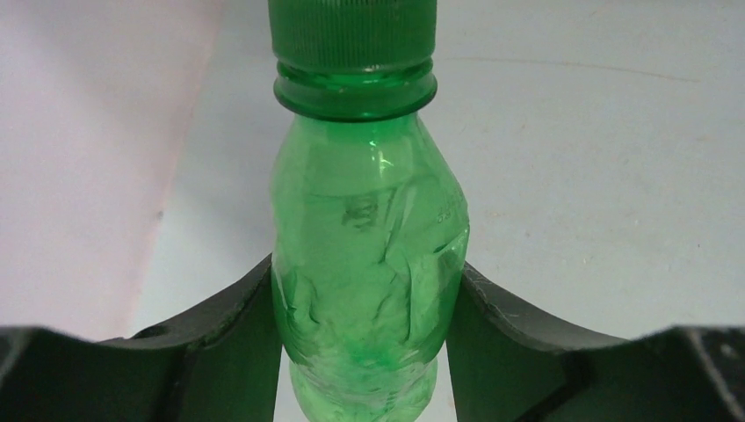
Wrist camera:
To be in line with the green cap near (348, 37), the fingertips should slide 0.2 centimetres left.
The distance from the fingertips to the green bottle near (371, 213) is 7.3 centimetres.
